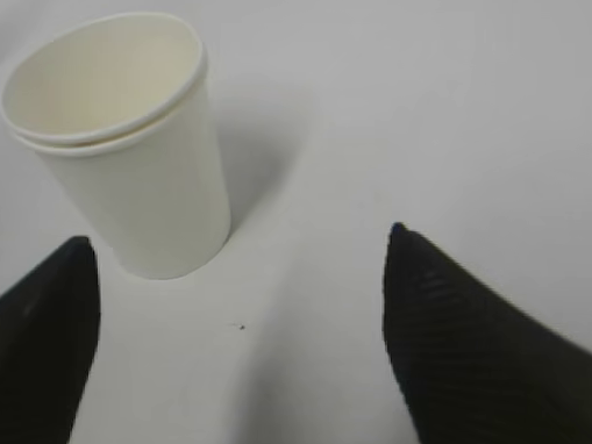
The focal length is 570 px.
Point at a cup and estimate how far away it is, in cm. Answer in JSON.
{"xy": [140, 163], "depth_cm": 19.0}
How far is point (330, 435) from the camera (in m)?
0.184
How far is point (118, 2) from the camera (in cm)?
44.7
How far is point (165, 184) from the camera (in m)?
0.202
